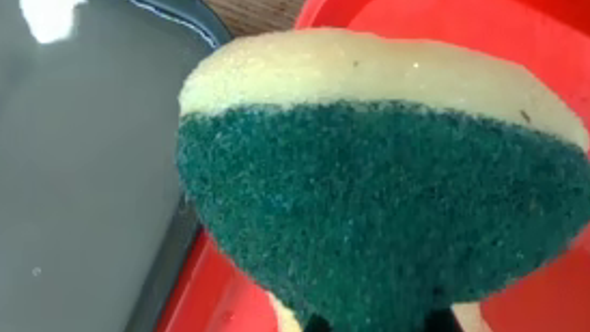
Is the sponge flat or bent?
Bent.
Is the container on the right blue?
No, it's red.
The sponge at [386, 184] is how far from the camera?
0.082 m.
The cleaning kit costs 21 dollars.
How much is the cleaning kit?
The cleaning kit costs 21 dollars.
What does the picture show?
A green and pale yellow sponge is held over a red container, next to a dark grey object on a wooden surface.
